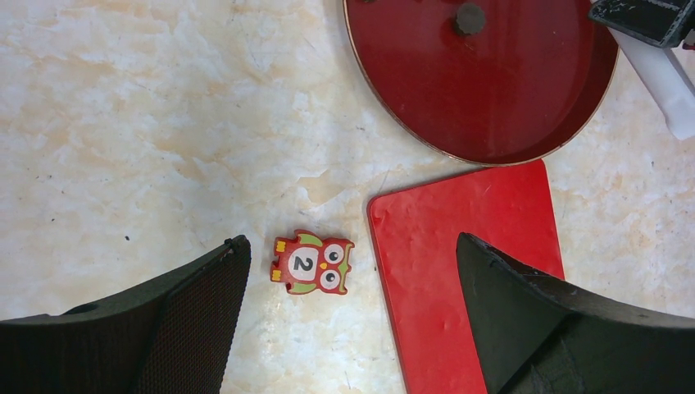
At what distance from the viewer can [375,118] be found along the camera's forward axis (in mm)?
337

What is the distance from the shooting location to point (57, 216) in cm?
27.7

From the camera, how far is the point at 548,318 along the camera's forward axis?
3.11 inches

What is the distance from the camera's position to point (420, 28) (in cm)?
34.2

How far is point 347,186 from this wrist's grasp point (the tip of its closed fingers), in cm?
18.6

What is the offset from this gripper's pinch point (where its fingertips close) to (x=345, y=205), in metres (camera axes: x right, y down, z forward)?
(-0.008, -0.011, 0.184)

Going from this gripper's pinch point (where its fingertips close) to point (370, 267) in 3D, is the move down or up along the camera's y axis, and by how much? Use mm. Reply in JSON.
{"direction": "down", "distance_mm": 48}

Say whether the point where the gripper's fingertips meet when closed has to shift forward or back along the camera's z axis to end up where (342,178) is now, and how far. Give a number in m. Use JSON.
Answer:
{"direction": "forward", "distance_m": 0.182}

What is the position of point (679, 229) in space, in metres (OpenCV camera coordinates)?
(0.407, 0.041, 0.438)

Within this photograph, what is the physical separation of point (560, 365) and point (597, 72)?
41.4 centimetres

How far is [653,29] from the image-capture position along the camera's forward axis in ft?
0.854

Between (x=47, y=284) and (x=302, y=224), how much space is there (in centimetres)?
20.6

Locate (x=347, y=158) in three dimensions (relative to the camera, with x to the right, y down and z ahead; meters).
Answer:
(-0.005, -0.036, 0.332)

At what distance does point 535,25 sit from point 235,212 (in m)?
0.361

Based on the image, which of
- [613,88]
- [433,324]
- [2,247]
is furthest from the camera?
[613,88]

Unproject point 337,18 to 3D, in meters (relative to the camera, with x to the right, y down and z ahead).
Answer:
(-0.015, -0.164, 0.324)

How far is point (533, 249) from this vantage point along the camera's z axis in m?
0.379

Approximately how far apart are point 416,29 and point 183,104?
0.226m

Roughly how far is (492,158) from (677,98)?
145 mm

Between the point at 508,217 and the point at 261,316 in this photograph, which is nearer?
the point at 261,316

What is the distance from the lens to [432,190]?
347 mm

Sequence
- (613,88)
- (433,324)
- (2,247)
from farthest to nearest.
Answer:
(613,88)
(433,324)
(2,247)

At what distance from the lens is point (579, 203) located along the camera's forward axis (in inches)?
15.72

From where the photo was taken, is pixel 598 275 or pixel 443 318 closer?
pixel 443 318

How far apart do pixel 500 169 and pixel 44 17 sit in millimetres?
414

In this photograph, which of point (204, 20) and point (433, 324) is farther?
point (433, 324)

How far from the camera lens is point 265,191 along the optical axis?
31.5cm
